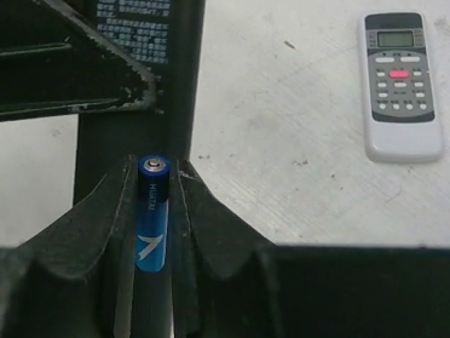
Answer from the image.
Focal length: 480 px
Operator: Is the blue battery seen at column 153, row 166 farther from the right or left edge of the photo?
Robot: Right
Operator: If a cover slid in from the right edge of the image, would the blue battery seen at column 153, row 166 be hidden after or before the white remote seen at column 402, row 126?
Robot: After
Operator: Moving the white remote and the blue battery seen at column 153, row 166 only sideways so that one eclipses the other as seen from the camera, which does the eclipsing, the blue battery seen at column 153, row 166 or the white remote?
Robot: The blue battery
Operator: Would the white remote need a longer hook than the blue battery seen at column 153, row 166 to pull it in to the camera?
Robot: Yes
